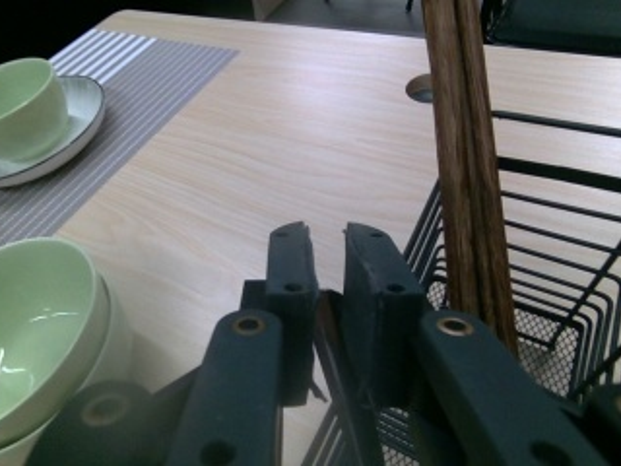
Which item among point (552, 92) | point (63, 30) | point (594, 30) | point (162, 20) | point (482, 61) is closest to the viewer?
point (482, 61)

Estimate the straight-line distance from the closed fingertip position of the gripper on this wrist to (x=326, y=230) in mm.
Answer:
216

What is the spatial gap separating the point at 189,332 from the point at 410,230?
17.7 cm

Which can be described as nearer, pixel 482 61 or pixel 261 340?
pixel 261 340

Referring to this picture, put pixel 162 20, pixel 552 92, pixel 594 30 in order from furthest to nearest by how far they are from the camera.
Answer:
pixel 594 30
pixel 162 20
pixel 552 92

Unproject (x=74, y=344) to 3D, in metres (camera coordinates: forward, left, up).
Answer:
(0.200, 0.115, -0.055)

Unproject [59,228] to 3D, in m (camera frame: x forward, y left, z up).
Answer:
(0.378, 0.233, 0.005)

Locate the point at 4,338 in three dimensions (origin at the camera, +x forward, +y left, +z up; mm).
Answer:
(264, 200, -69)

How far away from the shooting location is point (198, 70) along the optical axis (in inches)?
20.07

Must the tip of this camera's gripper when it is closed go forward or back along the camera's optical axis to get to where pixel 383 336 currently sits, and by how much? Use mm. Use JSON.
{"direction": "back", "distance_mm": 34}

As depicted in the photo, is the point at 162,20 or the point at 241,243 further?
the point at 162,20

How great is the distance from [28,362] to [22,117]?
25.0cm

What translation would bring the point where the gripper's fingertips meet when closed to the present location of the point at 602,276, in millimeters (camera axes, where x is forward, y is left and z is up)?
(88, -132, -14)

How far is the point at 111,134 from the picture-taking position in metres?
0.456

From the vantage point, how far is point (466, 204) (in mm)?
160

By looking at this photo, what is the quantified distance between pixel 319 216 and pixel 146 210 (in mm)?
159

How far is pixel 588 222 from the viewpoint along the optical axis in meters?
0.299

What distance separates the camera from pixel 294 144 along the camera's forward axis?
0.397 m

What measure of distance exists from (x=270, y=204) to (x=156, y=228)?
0.335ft

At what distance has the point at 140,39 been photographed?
0.590 metres

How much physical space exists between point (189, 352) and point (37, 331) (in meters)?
0.102

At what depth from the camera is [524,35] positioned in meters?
0.853

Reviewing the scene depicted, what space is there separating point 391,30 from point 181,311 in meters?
1.743

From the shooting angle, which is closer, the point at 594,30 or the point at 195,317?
the point at 195,317

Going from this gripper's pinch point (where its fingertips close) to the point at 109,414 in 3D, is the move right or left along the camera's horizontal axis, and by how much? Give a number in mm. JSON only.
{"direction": "left", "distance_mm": 30}

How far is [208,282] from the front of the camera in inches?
12.43

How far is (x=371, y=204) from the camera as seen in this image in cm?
33.8
